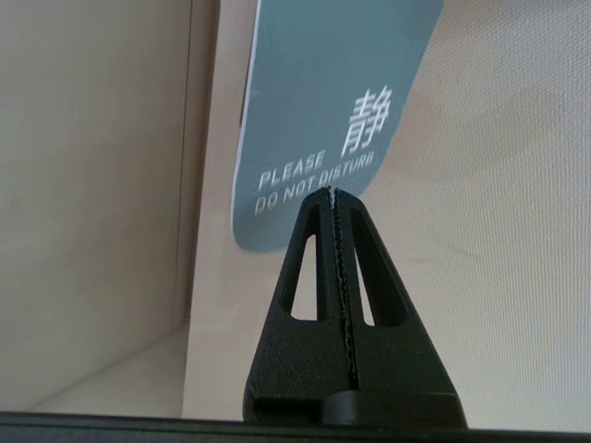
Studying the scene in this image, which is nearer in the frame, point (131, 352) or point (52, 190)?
point (52, 190)

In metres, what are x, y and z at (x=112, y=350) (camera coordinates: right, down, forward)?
(-0.440, 0.309, 0.940)

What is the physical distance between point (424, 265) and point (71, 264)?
69.2 centimetres

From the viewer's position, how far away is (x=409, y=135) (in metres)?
0.212

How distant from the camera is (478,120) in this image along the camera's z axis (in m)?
0.187

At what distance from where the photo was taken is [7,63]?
1.573 feet

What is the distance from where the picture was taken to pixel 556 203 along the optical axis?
0.592 feet

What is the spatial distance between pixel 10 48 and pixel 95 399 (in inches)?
29.36

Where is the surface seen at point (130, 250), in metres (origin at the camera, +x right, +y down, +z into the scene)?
(-0.343, 0.060, 0.817)

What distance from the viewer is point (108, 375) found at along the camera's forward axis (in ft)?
3.064

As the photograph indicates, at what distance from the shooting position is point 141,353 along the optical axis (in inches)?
39.69

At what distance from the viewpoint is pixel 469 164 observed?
0.656 feet

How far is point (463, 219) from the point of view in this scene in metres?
0.214

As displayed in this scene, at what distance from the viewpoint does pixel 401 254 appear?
249 millimetres

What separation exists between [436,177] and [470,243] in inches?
1.61

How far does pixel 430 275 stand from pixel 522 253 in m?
0.056

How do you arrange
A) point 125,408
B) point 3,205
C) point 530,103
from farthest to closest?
point 125,408 > point 3,205 > point 530,103

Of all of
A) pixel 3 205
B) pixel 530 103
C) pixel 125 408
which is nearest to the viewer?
pixel 530 103

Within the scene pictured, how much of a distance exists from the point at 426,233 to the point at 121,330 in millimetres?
897

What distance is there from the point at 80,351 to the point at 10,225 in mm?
401

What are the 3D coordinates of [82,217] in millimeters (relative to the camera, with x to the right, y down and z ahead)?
(-374, -7, 686)

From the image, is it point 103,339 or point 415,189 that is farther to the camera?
point 103,339
